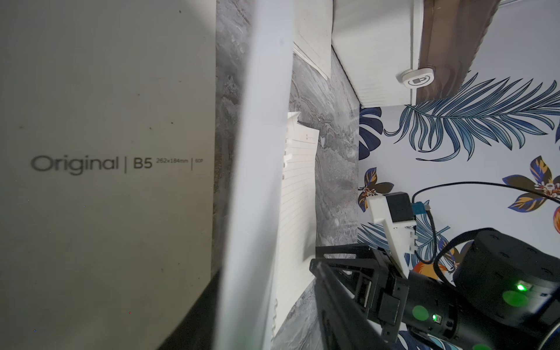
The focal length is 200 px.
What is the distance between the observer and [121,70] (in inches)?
3.86

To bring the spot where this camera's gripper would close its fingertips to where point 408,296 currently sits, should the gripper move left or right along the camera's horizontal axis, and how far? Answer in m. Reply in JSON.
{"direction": "right", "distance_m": 0.154}

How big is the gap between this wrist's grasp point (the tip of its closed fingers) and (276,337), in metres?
0.195

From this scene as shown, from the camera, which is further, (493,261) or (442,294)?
(442,294)

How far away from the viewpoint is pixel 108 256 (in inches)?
3.78

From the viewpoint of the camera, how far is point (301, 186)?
10.83 inches

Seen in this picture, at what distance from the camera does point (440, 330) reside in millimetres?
220

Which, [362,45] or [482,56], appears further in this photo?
[482,56]

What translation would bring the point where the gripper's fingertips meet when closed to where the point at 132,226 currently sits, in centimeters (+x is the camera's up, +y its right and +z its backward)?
(2.0, -7.7, -0.9)

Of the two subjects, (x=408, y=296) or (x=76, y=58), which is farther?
(x=408, y=296)

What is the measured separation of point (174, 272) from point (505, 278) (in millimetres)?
292

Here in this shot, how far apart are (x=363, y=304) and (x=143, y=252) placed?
0.829ft

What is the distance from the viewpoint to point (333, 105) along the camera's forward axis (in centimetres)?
38.4

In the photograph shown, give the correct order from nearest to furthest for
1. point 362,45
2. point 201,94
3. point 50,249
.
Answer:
point 50,249 < point 201,94 < point 362,45

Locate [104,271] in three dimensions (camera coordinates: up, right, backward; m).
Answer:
(-0.048, -0.083, -0.095)

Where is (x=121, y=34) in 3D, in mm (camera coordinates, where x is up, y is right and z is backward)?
(61, -77, -98)

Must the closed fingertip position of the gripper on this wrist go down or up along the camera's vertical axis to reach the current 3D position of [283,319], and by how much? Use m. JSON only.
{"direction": "down", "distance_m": 0.129}

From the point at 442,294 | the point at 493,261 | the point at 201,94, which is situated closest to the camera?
the point at 201,94

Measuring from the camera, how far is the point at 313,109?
1.012 feet

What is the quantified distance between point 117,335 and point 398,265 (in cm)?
27.8

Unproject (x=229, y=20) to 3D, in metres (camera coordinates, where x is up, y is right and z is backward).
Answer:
(0.111, -0.038, -0.160)

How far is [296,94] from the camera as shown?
10.15 inches

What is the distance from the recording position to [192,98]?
0.131 m

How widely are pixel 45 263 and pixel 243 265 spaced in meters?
0.128

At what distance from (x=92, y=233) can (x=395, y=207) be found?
0.975ft

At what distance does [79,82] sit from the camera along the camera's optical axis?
0.281 ft
